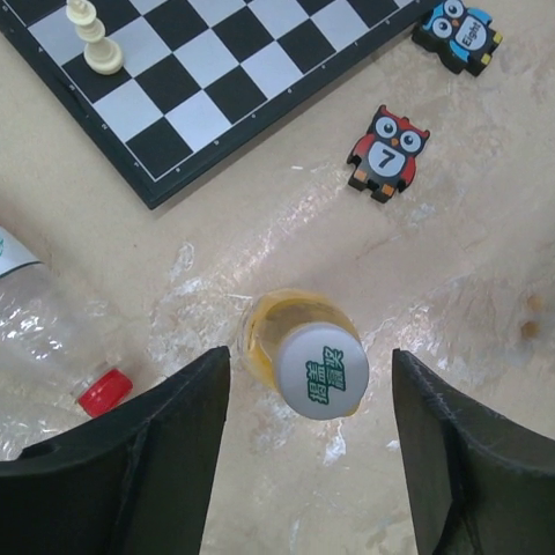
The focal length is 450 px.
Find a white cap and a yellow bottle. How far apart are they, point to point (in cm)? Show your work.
White cap: at (320, 361), depth ≈ 13.9 cm
Yellow bottle: at (300, 346), depth ≈ 13.8 cm
Offset in the image plane ≈ 0.8 cm
Depth offset = 13.9 − 13.8 = 0.1 cm
Straight-line distance = √(offset in the image plane² + depth offset²) = √(0.8² + 0.1²) = 0.8 cm
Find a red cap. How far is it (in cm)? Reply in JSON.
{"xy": [112, 386], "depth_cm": 28.9}
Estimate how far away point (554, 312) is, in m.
0.399
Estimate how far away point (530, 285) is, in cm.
39.7
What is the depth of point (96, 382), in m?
0.286
